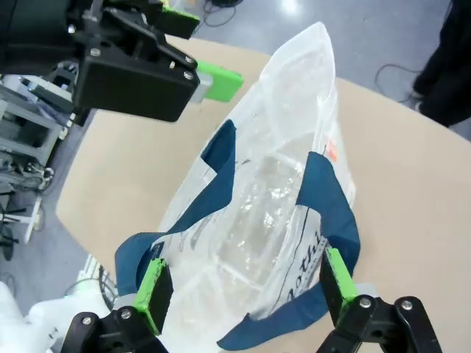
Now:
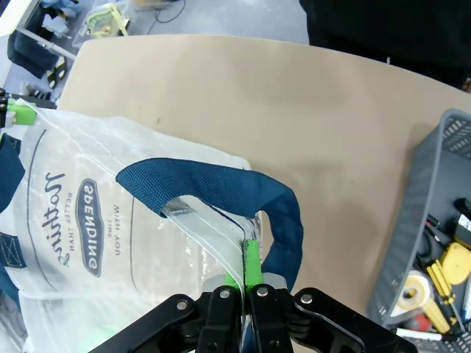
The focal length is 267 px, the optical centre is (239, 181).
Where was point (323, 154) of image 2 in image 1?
[364, 188]
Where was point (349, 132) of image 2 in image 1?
[389, 173]
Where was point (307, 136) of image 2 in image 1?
[353, 170]
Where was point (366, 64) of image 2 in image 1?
[412, 117]
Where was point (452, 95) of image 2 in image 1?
out of view
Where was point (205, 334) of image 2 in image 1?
on the gripper
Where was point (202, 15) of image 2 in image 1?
[250, 27]
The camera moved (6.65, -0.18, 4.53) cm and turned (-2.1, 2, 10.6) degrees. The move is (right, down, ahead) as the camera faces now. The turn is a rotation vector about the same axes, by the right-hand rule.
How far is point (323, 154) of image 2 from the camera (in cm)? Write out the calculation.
Match in image 1: (364, 188)
Lens distortion: too large to triangulate
Estimated depth ≈ 34.8 cm
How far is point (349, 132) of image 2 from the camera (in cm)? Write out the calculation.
Match in image 1: (389, 173)
Lens distortion: too large to triangulate
Estimated depth ≈ 33.8 cm
